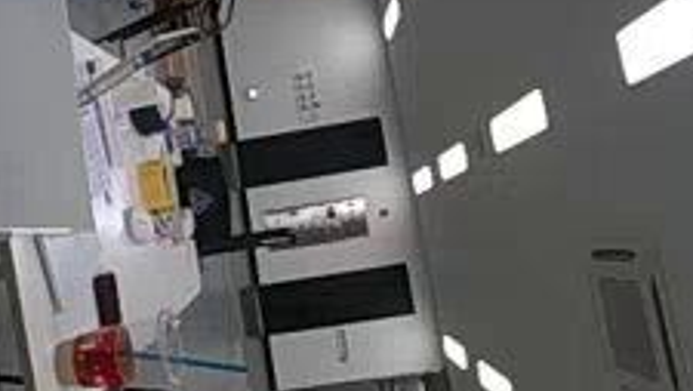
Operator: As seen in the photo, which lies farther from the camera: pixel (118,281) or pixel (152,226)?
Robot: pixel (152,226)
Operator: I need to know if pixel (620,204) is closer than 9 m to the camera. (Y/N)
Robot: Y
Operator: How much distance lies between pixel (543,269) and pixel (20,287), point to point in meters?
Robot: 4.88 m
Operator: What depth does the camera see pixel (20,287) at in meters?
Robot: 0.76 m
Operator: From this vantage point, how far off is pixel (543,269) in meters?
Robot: 5.26 m
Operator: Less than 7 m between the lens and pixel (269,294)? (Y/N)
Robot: N
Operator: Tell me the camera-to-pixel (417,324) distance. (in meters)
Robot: 8.72 m
